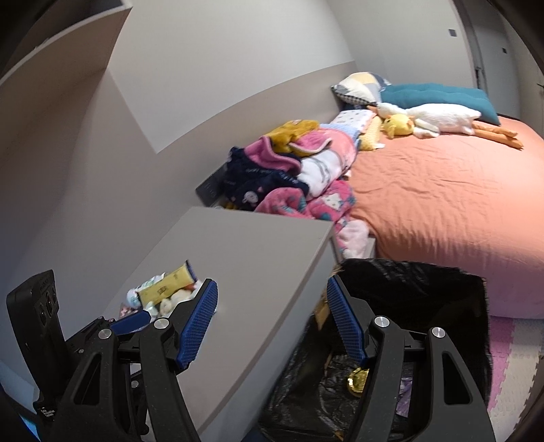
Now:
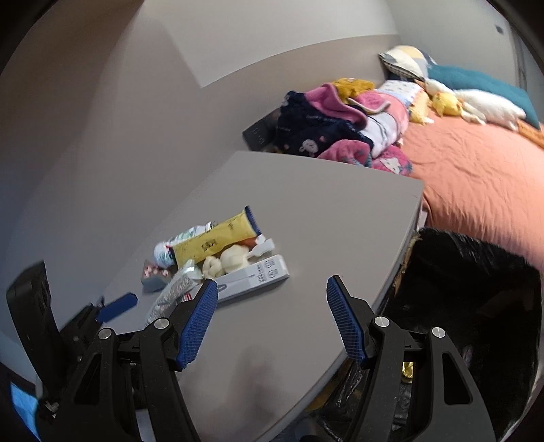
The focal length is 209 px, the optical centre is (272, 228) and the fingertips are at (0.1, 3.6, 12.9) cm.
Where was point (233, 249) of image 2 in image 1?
[178, 293]
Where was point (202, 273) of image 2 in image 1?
[158, 311]
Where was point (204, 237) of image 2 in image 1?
[158, 284]
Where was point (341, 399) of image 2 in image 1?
[271, 408]
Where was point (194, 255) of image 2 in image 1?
[153, 298]
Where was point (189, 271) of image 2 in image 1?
[150, 310]
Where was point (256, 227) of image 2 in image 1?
[194, 275]
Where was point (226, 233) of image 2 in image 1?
[173, 281]
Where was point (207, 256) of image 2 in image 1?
[162, 298]
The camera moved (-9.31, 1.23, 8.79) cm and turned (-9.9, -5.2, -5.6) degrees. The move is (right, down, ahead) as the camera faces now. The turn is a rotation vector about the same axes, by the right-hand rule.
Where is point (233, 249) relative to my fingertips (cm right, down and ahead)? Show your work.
Same point in image 1: (178, 293)
Lens distortion: too large to triangulate
Estimated depth ≈ 28.3 cm
Right of the camera = (x - centre x) * depth / focal length = (233 - 272) * 28.3 / 209 = -5.3 cm
Down from the camera = (y - centre y) * depth / focal length = (249 - 228) * 28.3 / 209 = 2.8 cm
Offset = (right, down, depth) - fingertips = (-5.3, 2.8, 28.3) - (0.1, 3.6, 12.9) = (-5.4, -0.8, 15.4) cm
If I closed now, would that point be between the fingertips? no
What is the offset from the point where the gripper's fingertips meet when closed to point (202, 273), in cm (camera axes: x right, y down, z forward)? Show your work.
Same point in image 1: (158, 311)
Lens distortion: too large to triangulate
Estimated depth ≈ 26.3 cm
Right of the camera ≈ -9.4 cm
Down from the camera ≈ 6.0 cm
Offset = (right, down, depth) - fingertips = (-9.4, 6.0, 26.3) - (0.1, 3.6, 12.9) = (-9.5, 2.4, 13.4) cm
If I closed now, would that point be between the fingertips? no
